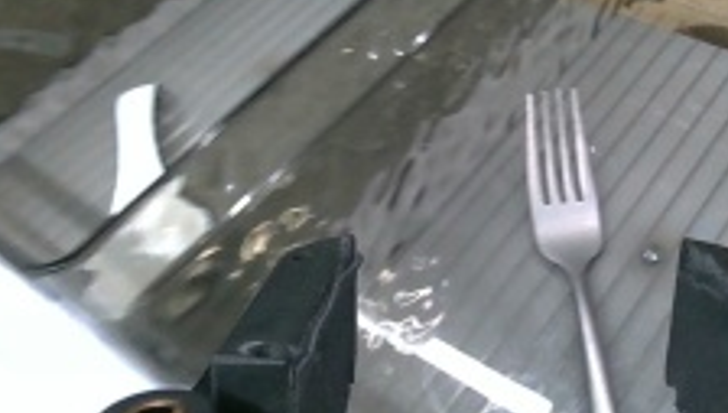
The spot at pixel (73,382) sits 0.249 m from the camera.
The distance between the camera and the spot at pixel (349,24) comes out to 0.219 m.
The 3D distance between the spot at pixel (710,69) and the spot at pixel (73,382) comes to 0.267 m.
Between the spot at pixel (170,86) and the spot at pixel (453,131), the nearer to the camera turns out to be the spot at pixel (453,131).
